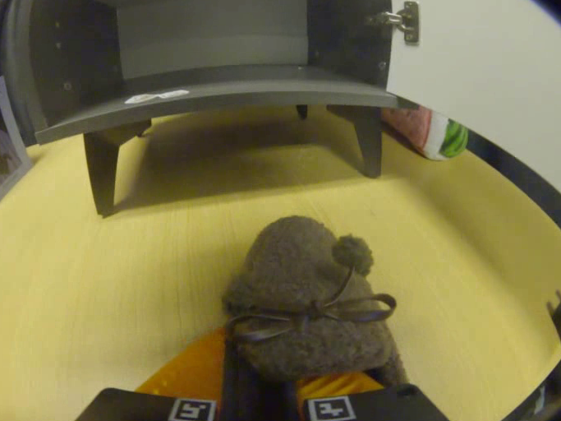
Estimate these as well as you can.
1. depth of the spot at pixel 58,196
The camera is 11 inches from the spot at pixel 58,196.
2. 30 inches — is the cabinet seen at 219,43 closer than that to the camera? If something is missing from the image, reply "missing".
yes
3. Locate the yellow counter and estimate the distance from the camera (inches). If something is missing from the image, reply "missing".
54,282, 7 inches
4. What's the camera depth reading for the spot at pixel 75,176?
I'd say 13 inches.
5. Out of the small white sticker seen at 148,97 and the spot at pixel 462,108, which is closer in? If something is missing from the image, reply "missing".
The spot at pixel 462,108 is in front.
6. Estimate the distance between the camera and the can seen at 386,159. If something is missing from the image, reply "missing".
missing
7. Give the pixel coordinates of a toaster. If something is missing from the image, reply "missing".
missing
